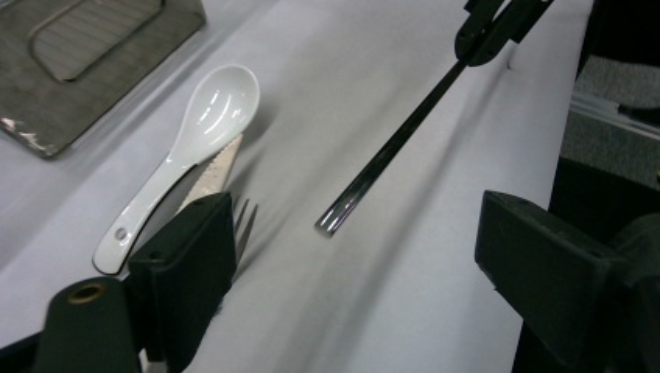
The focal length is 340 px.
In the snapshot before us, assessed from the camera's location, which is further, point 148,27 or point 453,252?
point 148,27

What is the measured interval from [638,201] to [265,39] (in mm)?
341

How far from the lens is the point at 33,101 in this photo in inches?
6.73

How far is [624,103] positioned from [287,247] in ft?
4.415

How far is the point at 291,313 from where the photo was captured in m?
0.161

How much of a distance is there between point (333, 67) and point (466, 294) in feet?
0.555

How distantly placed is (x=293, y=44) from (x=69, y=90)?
0.471ft

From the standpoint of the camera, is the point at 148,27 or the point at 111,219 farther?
the point at 148,27

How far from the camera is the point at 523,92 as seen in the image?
233 mm

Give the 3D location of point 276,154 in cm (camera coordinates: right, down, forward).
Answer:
(-3.2, -1.9, 20.3)

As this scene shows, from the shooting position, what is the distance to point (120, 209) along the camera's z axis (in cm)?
18.4

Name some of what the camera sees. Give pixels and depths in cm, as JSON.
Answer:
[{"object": "white ceramic spoon", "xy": [210, 123], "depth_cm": 20.1}, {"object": "pale serrated utensil", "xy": [217, 170], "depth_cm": 17.7}]

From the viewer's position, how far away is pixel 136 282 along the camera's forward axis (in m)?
0.064

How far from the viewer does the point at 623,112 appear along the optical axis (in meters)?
1.048

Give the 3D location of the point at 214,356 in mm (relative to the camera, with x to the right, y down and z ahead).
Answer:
(-52, 76, 151)

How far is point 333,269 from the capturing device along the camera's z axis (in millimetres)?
171

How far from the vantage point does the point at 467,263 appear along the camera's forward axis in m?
0.175

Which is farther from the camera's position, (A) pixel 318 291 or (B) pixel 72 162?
(B) pixel 72 162
